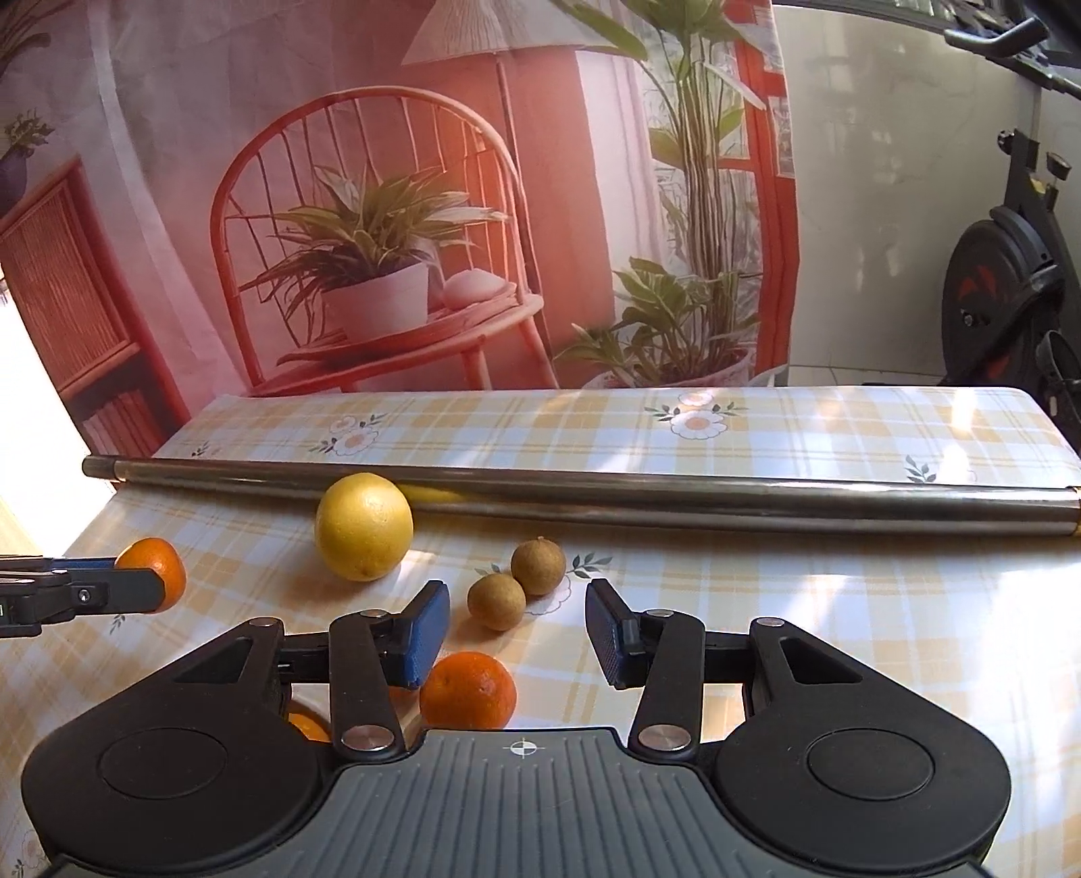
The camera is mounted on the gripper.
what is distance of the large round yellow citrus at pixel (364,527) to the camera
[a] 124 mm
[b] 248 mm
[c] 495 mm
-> [b]
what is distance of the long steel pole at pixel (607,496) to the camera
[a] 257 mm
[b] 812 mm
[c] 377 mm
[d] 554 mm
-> [a]
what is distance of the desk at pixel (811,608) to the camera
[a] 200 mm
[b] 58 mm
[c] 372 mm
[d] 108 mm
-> [a]
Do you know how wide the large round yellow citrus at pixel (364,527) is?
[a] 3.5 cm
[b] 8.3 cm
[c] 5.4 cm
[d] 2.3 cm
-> [c]
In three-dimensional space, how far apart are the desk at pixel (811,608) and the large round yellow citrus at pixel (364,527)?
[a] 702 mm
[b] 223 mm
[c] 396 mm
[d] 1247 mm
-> [b]
